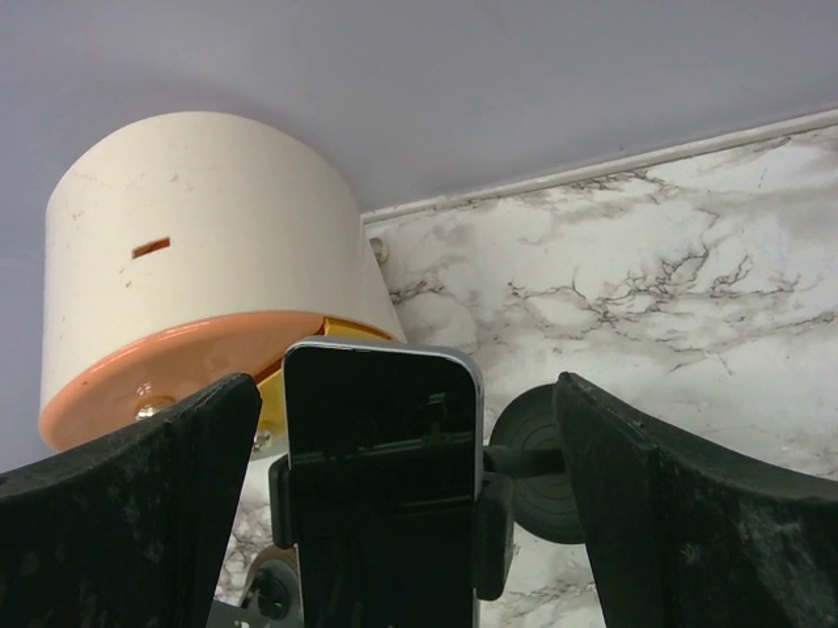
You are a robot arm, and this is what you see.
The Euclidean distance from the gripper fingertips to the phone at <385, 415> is 0.02 m.
